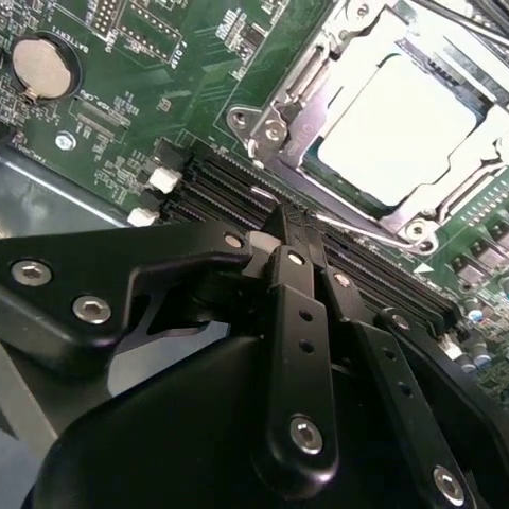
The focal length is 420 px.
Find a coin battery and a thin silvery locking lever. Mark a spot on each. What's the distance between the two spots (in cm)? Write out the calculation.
Coin battery: at (40, 66), depth: about 14.2 cm
Thin silvery locking lever: at (348, 226), depth: about 17.6 cm
Difference across the image: about 12.4 cm
Depth difference = 17.6 - 14.2 = 3.4 cm
Distance = sqrt(difference across the image^2 + depth difference^2) = sqrt(12.4^2 + 3.4^2) = 12.9 cm
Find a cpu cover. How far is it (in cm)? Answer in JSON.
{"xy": [320, 76], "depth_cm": 13.7}
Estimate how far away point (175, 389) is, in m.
0.068
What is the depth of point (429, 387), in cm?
10.2
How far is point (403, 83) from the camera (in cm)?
13.3
